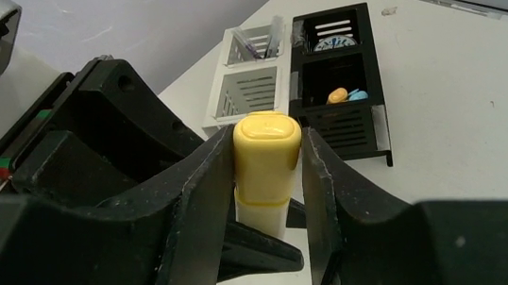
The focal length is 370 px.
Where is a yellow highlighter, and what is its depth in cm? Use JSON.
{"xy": [267, 138], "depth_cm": 12.7}
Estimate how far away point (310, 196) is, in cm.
11.3
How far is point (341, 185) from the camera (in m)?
0.089
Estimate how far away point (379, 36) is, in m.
0.656
